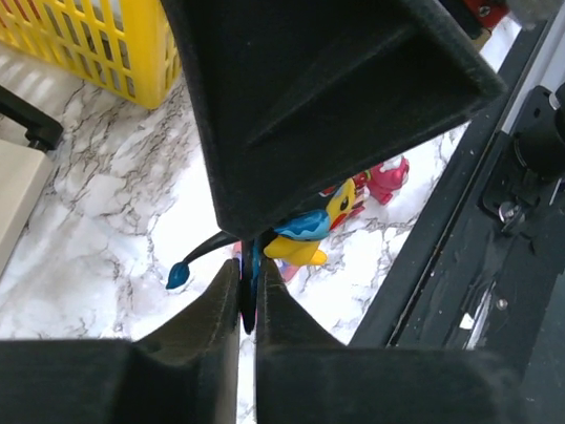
**Question:** Camera-to-pixel (360, 18) range? I need it in m. Leave out the unit.
**Answer:** 0.073

**Question:** Which has more distance from the camera: pixel (233, 92) or pixel (400, 299)?
**Answer:** pixel (400, 299)

**Question:** What's the z-distance of pixel (509, 139) from the camera? I need it in m. Leave out the unit.
**Answer:** 0.482

